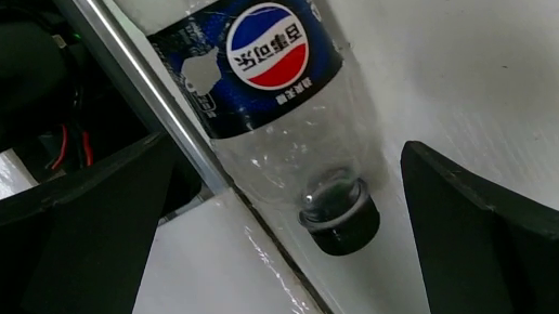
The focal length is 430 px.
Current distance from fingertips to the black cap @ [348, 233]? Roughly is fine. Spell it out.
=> five centimetres
